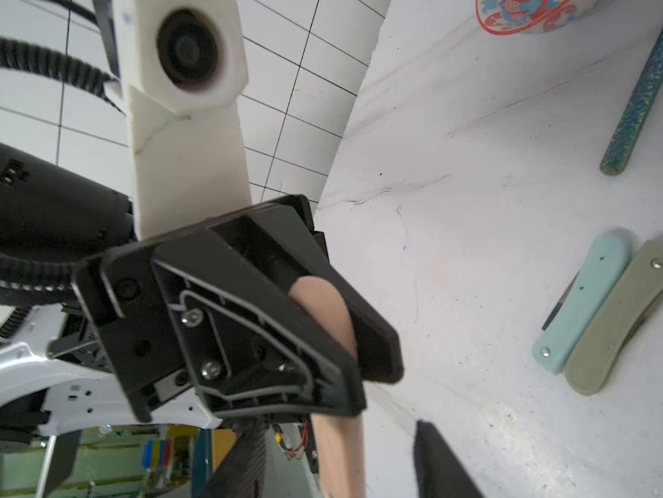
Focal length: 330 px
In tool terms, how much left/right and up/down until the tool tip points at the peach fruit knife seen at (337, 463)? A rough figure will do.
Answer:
left: 1 mm, down: 16 mm
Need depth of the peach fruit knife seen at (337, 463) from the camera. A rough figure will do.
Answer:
106 mm
